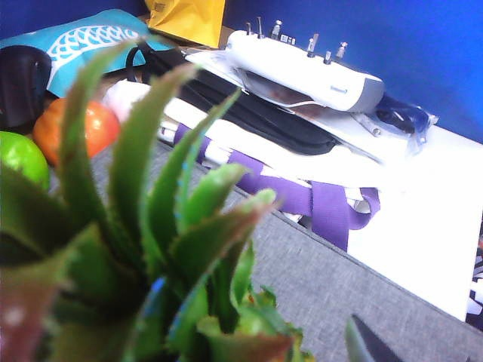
> How far ahead, along the approach direction, is the green toy fruit from the gripper fingers, in millimeters? Just the number.
188
> In this wrist-cam shot, is the green toy fruit right of the fingers? Reply YES or NO.
NO
